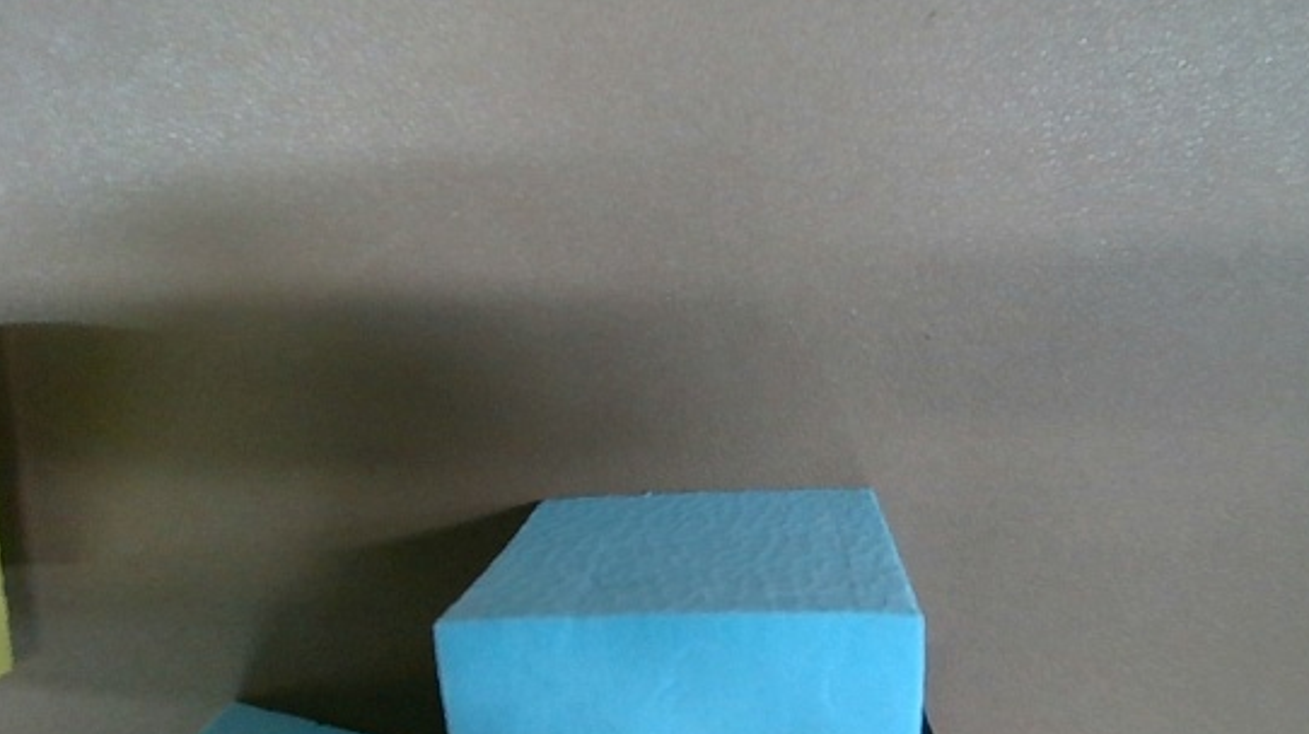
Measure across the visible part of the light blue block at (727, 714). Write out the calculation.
Physical span ≈ 5.5 cm
Endpoints: (448, 714), (921, 714)
Apparent span = 921 - 448 = 473 px
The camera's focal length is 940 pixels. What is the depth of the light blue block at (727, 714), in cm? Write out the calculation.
Distance = focal length * physical span / apparent span = 940 * 5.5 / 473 = 10.9 cm
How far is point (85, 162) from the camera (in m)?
0.158
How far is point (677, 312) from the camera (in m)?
0.162
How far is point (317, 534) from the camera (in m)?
0.167
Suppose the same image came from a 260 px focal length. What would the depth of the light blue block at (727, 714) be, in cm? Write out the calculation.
Distance = focal length * physical span / apparent span = 260 * 5.5 / 473 = 3.0 cm
